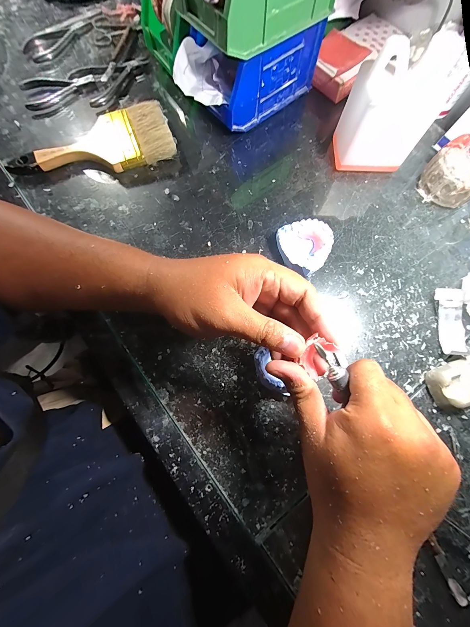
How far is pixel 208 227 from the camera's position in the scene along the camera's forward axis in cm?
33.5

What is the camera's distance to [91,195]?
0.349 metres

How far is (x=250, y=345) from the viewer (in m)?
0.286

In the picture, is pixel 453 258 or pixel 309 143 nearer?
pixel 453 258

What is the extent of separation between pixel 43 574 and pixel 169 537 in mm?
125

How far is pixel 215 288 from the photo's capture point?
190 millimetres

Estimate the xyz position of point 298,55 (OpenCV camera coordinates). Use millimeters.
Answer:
(86, -345, 340)

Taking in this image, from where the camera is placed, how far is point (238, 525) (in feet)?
0.777

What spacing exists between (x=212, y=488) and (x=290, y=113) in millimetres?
526

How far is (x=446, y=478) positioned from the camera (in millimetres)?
152

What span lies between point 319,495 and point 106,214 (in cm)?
39.2

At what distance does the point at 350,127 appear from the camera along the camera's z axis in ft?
1.019

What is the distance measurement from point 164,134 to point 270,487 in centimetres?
46.0

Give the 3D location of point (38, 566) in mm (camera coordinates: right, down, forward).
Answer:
(-132, 172, 164)

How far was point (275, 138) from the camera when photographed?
1.238ft

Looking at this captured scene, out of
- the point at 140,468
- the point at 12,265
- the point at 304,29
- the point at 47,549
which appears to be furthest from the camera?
the point at 304,29

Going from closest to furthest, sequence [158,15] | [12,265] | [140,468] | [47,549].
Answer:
[47,549], [12,265], [140,468], [158,15]

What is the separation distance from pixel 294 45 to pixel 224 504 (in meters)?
0.547

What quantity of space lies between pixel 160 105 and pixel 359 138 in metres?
0.289

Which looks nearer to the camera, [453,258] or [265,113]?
[453,258]

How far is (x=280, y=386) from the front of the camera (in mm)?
248

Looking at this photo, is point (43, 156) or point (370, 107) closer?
point (370, 107)

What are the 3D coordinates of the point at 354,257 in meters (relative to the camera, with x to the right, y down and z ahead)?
(0.159, -0.072, 0.321)
